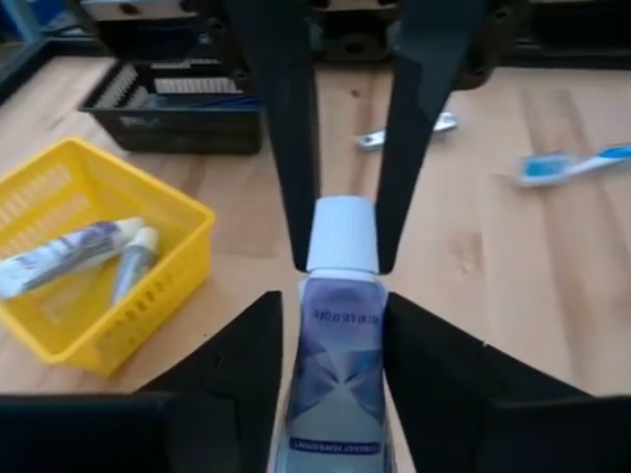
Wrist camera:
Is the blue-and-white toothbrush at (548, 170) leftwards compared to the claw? no
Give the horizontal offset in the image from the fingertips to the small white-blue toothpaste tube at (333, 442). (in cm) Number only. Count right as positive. -0.2
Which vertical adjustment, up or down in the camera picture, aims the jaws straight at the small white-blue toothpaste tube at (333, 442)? down
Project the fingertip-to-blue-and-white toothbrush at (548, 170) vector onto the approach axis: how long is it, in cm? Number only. 20.4
